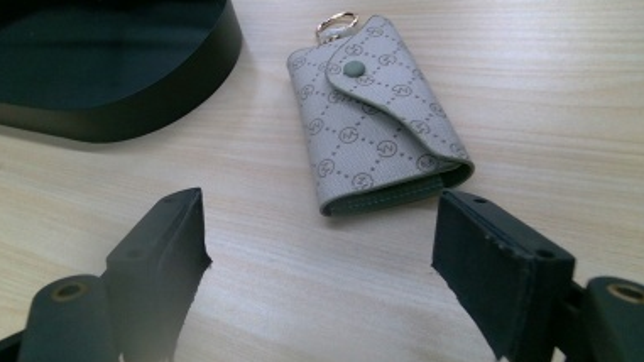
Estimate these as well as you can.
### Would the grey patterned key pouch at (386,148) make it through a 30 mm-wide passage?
no

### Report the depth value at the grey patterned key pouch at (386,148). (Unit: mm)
154

